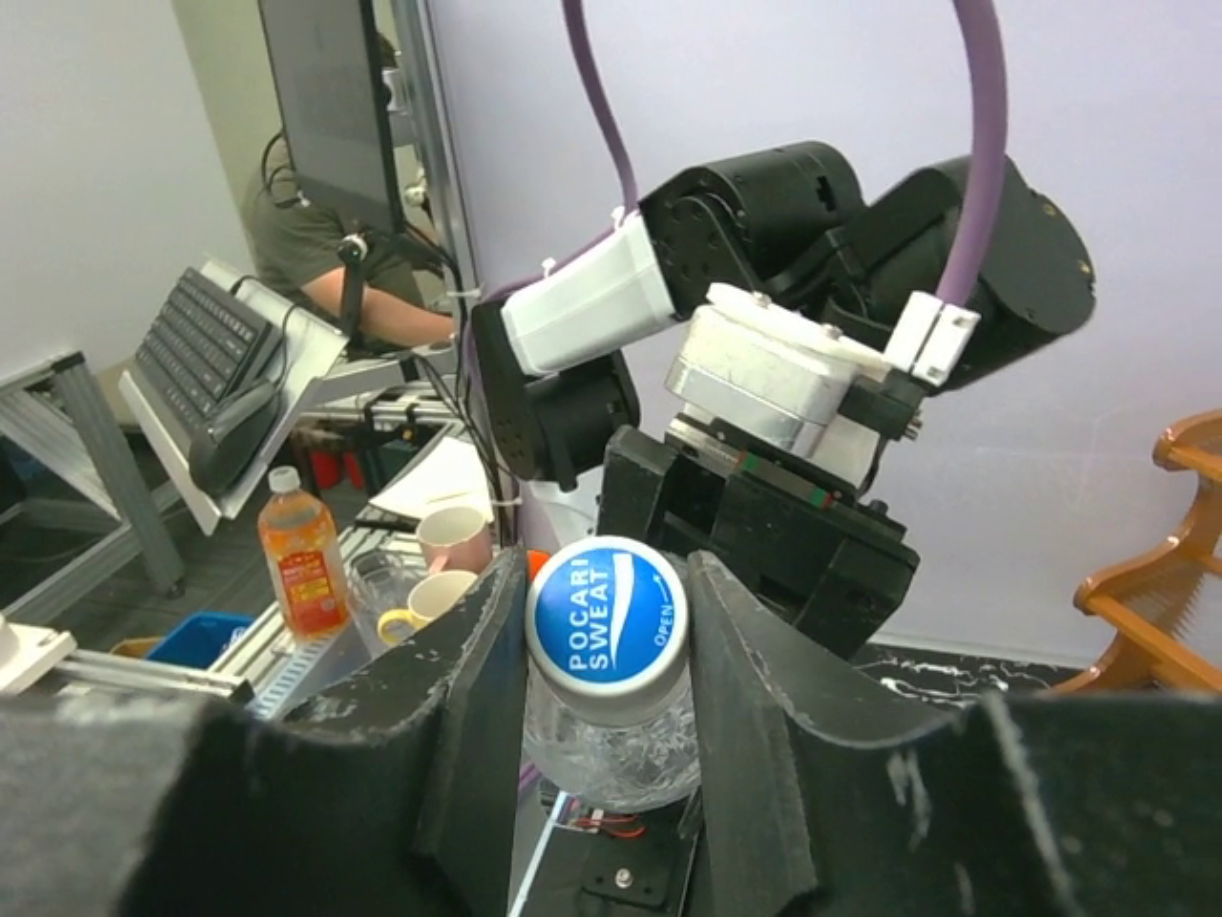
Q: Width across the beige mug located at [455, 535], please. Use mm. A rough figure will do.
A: 85 mm
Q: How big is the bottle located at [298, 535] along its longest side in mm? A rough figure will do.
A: 208 mm
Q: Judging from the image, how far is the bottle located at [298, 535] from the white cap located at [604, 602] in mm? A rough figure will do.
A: 790 mm
